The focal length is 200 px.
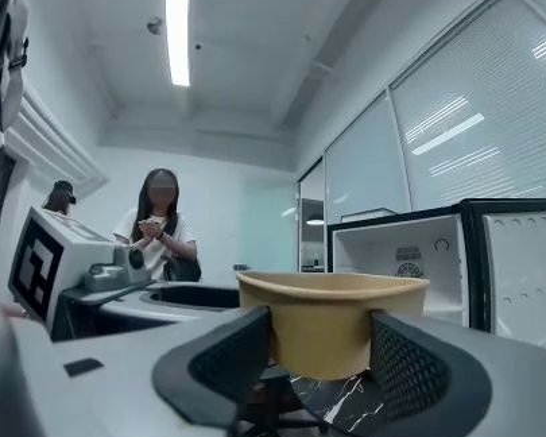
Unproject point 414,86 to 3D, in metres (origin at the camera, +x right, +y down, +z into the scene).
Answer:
(0.896, -0.897, 0.992)

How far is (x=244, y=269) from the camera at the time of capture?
2.689 metres

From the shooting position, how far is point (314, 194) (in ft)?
8.800

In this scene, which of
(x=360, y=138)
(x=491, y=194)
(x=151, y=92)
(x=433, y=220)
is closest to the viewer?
(x=433, y=220)

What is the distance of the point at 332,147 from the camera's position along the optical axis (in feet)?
6.949

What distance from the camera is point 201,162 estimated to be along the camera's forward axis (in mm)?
2899

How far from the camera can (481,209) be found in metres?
0.296

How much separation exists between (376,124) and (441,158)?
711 mm

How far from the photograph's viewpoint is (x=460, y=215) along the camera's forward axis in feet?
1.154

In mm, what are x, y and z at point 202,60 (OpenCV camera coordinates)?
(-974, -1948, 2204)

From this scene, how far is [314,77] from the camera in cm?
227.6

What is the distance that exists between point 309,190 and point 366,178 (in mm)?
1368

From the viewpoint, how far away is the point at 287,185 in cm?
314.6

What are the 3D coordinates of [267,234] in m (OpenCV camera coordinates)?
(-0.079, 0.216, 2.886)

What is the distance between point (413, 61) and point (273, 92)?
7.070 ft

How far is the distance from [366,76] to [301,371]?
83.86 inches

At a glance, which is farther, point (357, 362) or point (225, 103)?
point (225, 103)

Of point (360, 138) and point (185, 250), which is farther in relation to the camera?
point (360, 138)

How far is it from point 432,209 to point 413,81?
119.8 centimetres

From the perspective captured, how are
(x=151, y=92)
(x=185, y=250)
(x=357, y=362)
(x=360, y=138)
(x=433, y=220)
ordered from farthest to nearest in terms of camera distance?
(x=151, y=92)
(x=360, y=138)
(x=185, y=250)
(x=433, y=220)
(x=357, y=362)

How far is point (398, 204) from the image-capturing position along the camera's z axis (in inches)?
46.02

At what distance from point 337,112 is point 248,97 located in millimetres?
1522

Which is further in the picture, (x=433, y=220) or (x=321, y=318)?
(x=433, y=220)
